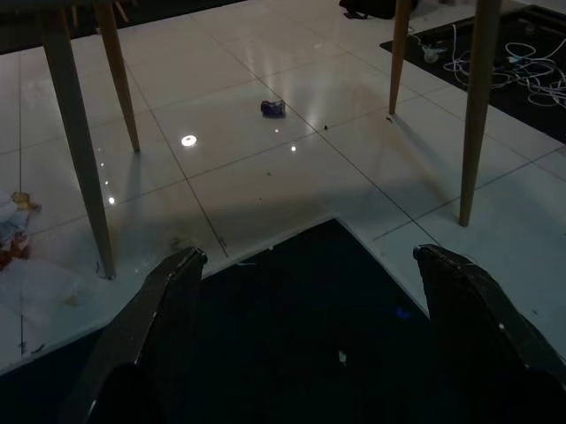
**Camera distance of the point at (317, 140)? Roughly is fine. Tell me briefly.**
1324 mm.

**depth of the point at (126, 223)
Roughly is fine. Tell me briefly.**
Estimated at 1070 mm.

**Depth reading at the point at (57, 253)? Roughly is fine. Tell me briefly.**
The point at (57, 253) sits about 1002 mm away.

**i need the depth for the point at (171, 147)
Roughly is fine. Tell me briefly.**
1315 mm, roughly.

**How far from the camera would you say the point at (231, 160) is? Roughly is fine. Tell me briefly.**
Depth: 1259 mm.

